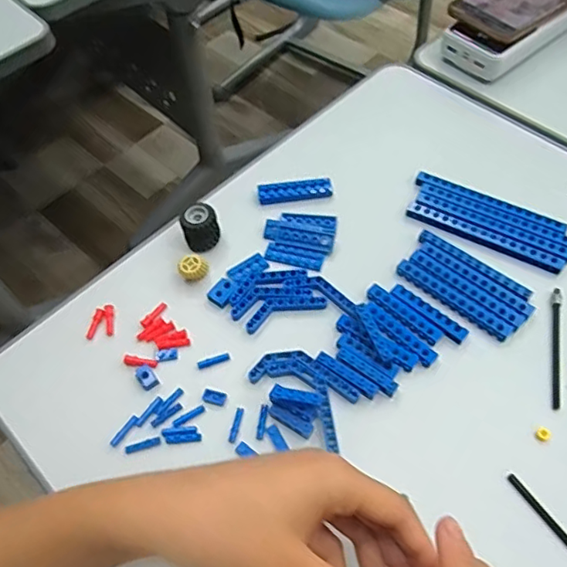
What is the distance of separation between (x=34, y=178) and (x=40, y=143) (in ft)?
0.28

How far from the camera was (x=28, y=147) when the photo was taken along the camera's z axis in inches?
51.05

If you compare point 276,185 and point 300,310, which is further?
point 276,185

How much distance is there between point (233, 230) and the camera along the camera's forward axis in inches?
18.34

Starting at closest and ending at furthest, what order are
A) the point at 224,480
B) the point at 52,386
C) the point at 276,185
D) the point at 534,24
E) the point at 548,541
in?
1. the point at 224,480
2. the point at 548,541
3. the point at 52,386
4. the point at 276,185
5. the point at 534,24

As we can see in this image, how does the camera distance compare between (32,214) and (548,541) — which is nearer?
(548,541)

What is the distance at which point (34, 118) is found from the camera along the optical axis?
1276mm

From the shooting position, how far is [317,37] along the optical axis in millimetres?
1713

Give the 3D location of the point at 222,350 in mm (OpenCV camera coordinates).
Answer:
(-45, 49, 407)

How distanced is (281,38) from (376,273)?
1.35m

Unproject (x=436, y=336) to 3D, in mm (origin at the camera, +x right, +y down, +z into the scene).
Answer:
(111, 38, 403)

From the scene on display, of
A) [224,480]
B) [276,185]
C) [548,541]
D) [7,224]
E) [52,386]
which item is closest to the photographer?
[224,480]

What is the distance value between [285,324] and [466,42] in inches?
13.43

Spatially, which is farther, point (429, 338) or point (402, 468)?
point (429, 338)

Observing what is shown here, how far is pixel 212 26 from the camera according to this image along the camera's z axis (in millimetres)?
1672

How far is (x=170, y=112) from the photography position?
113.6cm

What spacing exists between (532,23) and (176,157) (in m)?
1.07

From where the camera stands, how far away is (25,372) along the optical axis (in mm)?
407

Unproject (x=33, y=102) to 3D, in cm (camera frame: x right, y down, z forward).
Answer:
(-55.8, -40.4, 124.2)

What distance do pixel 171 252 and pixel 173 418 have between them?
14.0 cm

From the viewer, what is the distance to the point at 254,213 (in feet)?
1.55

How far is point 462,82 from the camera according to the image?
21.89 inches

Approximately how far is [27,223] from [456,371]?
1.25 metres
